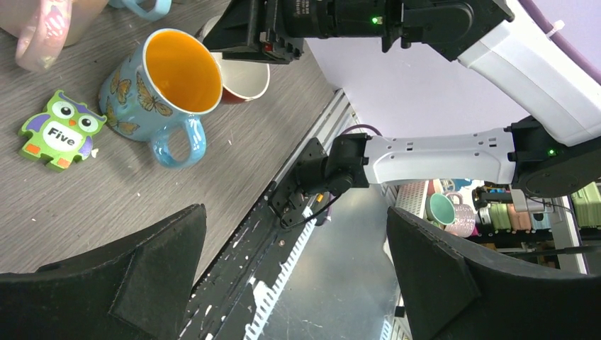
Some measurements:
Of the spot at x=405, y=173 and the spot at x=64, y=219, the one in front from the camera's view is the spot at x=64, y=219.
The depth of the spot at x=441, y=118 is 71.1 cm.
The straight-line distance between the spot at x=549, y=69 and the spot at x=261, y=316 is 45.8 cm.
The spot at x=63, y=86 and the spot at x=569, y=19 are 75.6 cm apart.
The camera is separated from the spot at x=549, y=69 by 28.4 cm.
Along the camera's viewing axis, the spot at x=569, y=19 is 52.1 cm out.
